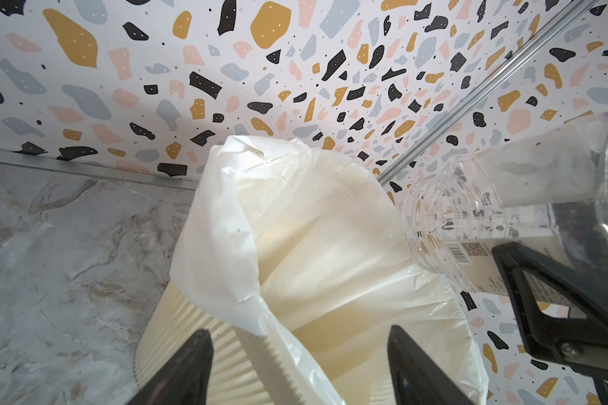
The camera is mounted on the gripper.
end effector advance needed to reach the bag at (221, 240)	0.037 m
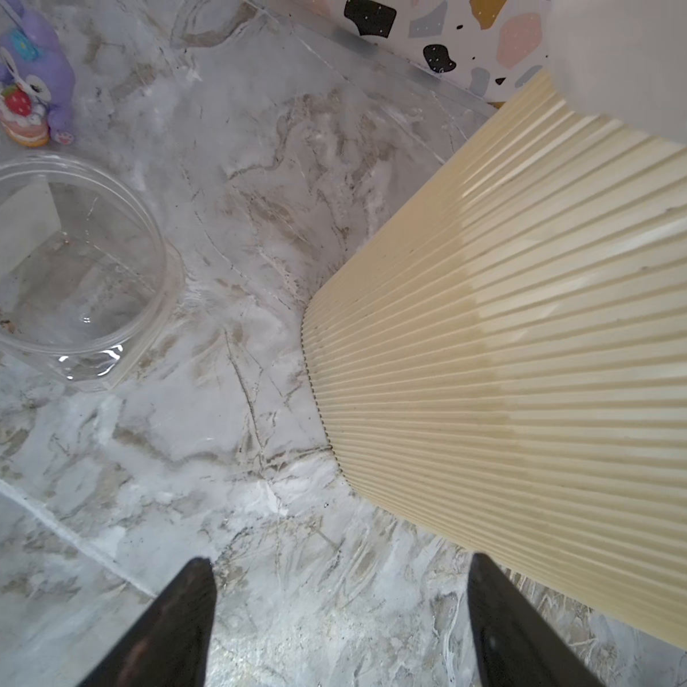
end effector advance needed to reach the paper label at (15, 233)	0.191 m
